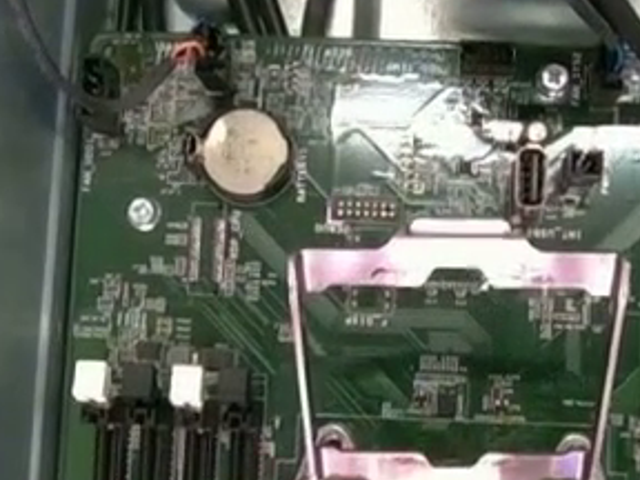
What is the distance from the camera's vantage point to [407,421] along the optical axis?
19.7 centimetres

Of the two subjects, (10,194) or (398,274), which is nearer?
(398,274)

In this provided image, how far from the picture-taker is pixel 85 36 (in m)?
0.22

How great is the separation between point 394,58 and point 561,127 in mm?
43

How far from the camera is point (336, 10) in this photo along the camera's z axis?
0.23m

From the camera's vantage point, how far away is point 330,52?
0.22 metres

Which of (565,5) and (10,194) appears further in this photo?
(565,5)

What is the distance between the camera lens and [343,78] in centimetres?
21.5

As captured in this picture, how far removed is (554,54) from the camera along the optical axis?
211 millimetres

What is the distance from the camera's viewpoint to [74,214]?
0.713ft

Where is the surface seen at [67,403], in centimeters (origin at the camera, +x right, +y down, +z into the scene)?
(-5.7, 3.8, 20.6)

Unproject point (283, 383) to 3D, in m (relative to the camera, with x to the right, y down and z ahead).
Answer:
(-0.008, 0.033, 0.202)

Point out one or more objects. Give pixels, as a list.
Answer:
- silvery cover (461, 267)

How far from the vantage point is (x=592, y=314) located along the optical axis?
19.7 cm

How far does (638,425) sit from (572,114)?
0.243ft

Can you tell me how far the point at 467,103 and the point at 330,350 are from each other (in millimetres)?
66

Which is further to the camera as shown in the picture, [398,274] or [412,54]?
[412,54]

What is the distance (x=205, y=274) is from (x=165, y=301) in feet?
0.04
